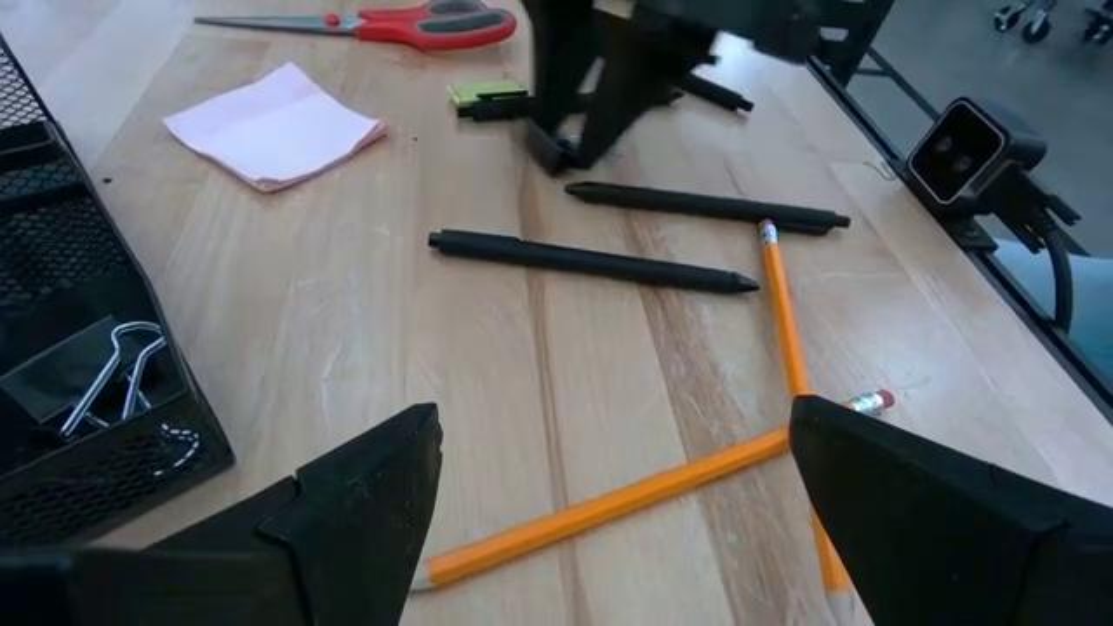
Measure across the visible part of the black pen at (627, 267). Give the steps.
Actual size ~ 14.3 cm
Opposite edges: (428, 238), (758, 287)
Apparent size = sqrt((758 - 428)**2 + (287 - 238)**2) = 334 px
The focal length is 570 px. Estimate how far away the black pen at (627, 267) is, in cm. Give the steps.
Depth = focal length * actual size / apparent size = 570 * 14.3 / 334 = 24.4 cm
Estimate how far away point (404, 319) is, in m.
0.212
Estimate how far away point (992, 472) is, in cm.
7.2
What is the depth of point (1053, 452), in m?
0.212
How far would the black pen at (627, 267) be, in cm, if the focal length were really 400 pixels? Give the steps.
Depth = focal length * actual size / apparent size = 400 * 14.3 / 334 = 17.1 cm
